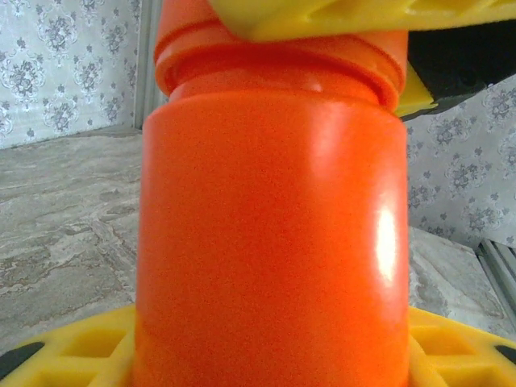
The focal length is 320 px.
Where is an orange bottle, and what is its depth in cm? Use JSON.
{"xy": [272, 257], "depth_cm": 4.7}
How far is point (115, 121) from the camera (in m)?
0.657
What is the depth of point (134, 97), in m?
0.683
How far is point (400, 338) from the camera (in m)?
0.054
